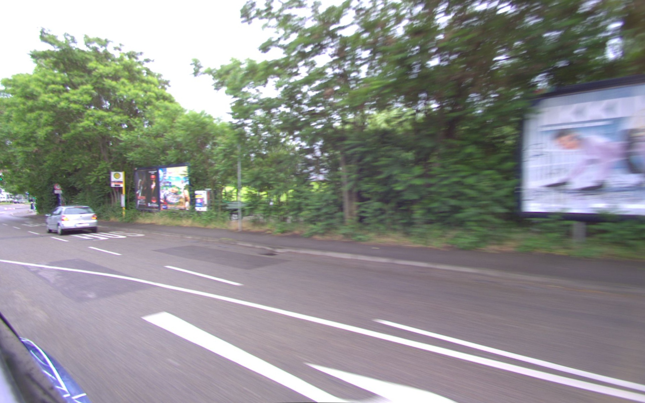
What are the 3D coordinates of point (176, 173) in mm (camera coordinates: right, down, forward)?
(-8056, -1467, 19110)

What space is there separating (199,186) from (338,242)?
1060 cm

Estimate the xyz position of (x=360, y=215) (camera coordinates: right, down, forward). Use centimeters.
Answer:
(129, 45, 1008)

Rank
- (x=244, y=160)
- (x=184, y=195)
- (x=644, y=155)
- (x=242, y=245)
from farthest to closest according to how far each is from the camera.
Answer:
(x=184, y=195) > (x=244, y=160) > (x=242, y=245) > (x=644, y=155)

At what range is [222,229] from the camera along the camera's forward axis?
1583cm

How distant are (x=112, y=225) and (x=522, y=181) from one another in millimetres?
24174

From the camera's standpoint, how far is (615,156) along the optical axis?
22.2ft

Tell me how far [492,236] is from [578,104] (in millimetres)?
3235

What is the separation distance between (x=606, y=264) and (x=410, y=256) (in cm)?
371

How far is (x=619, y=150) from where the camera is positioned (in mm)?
6729

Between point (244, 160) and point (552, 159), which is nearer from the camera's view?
point (552, 159)

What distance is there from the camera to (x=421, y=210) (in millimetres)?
9170

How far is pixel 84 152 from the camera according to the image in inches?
1123

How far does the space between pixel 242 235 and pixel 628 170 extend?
38.7 ft

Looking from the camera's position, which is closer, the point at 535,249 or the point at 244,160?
the point at 535,249

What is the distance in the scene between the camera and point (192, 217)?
18.1 m

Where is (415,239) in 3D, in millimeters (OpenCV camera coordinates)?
(2861, 1118, 9750)

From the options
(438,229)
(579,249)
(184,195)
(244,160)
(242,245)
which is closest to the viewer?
(579,249)

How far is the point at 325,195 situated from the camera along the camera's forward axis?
1324cm

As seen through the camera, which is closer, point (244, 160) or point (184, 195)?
point (244, 160)

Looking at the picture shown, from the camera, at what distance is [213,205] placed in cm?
1766

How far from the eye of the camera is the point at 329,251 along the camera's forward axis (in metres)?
9.54

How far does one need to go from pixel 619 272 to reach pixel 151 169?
27.3 meters
